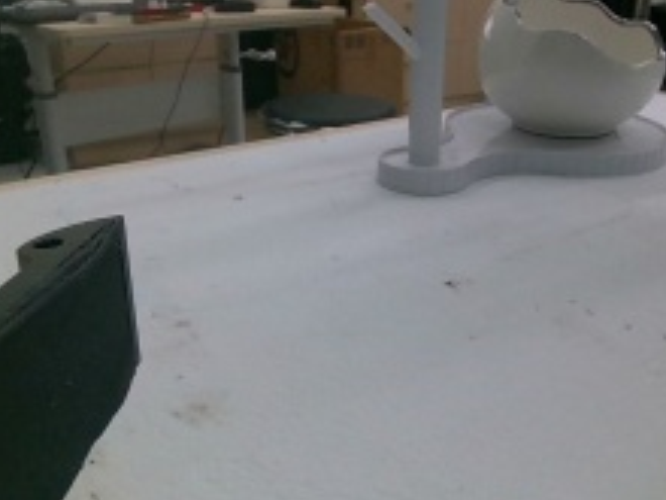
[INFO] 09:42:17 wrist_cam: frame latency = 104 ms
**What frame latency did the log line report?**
The log line reported a frame latency of 104 ms.

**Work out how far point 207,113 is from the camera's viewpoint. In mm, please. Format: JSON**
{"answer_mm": 2023}

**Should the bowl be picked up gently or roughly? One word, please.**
Gently

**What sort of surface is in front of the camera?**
It's a white tabletop with a few small dark specks and smudges on it.

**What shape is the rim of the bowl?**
Wavy and uneven

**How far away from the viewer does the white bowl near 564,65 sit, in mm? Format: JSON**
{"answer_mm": 418}

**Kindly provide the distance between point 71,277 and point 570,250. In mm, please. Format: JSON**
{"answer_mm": 308}

